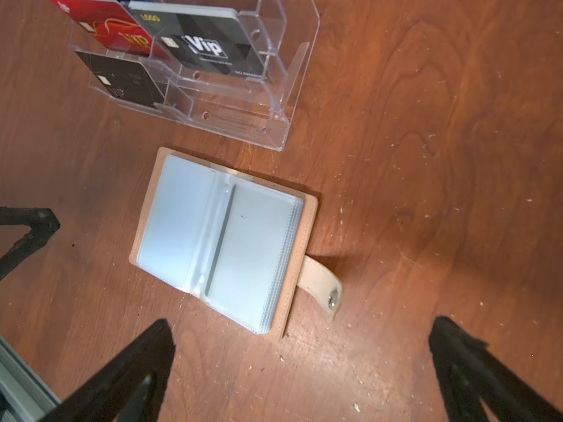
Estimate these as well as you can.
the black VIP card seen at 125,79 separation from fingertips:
24.6cm
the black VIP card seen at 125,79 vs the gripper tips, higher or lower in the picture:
higher
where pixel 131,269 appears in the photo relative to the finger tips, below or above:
above
